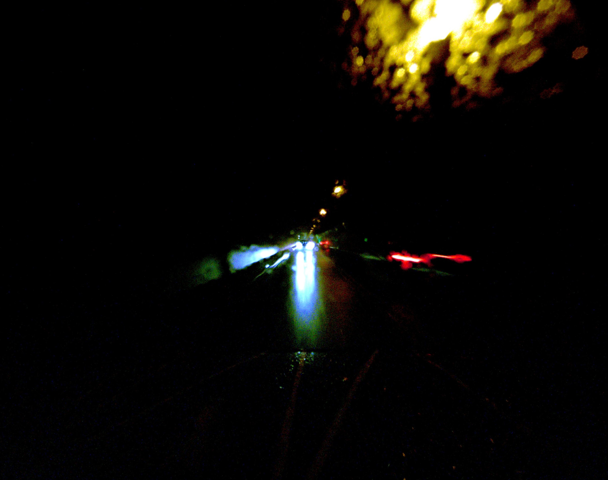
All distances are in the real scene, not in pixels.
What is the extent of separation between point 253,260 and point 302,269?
10.8ft

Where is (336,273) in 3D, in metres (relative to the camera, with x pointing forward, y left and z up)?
(10.67, -1.54, -1.57)

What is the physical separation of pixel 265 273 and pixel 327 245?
26.8m

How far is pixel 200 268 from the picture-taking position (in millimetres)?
6928

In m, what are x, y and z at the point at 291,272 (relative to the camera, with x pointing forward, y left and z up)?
(11.29, 0.71, -1.58)

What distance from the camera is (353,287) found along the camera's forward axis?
7.36 m

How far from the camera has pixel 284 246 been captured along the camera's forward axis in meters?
34.3

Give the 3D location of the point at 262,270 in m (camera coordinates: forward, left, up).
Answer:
(11.23, 2.24, -1.48)

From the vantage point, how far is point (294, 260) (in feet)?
58.9

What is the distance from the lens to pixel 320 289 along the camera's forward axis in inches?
288

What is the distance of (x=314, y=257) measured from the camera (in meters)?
21.3

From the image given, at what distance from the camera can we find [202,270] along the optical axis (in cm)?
715

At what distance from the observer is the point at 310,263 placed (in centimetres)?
1592

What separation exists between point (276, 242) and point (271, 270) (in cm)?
1309

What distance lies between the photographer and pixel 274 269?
12603 millimetres

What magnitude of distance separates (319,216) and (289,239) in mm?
15573
